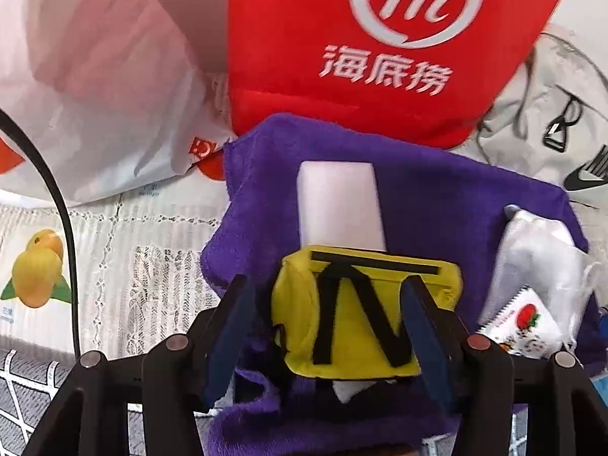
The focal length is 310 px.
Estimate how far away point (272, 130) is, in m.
0.224
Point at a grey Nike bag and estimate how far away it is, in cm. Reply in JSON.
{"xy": [585, 144], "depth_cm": 25.4}
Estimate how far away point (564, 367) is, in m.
0.057
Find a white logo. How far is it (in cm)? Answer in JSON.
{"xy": [382, 2], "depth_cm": 16.0}
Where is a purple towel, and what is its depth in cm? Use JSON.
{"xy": [433, 199], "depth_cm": 26.2}
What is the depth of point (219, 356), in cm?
7.5
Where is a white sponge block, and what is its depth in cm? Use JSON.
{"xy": [338, 205], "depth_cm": 19.5}
